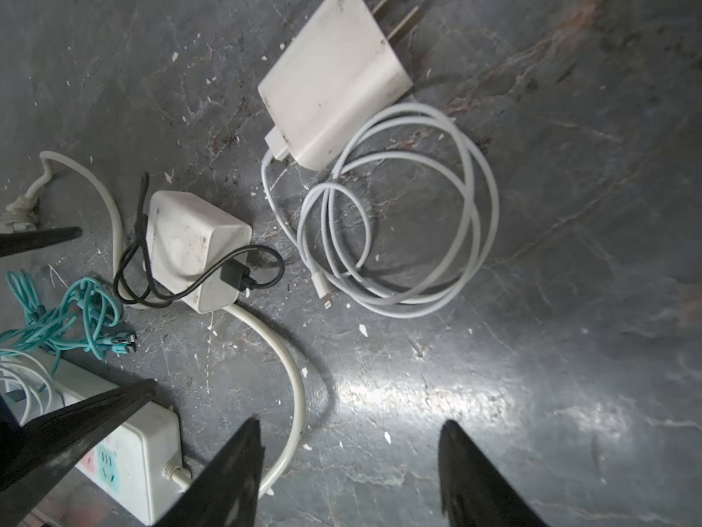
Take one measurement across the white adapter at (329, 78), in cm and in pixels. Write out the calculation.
Real size ≈ 7.2 cm
Edges: (266, 137), (381, 31)
Size in pixels = sqrt((381 - 266)^2 + (137 - 31)^2) = 156 px
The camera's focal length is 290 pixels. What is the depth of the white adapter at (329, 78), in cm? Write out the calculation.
Distance = focal length * real size / size in pixels = 290 * 7.2 / 156 = 13.4 cm
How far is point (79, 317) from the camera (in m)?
0.316
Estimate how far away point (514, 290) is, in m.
0.125
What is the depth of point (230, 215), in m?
0.188
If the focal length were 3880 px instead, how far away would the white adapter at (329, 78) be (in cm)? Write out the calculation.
Distance = focal length * real size / size in pixels = 3880 * 7.2 / 156 = 179.1 cm
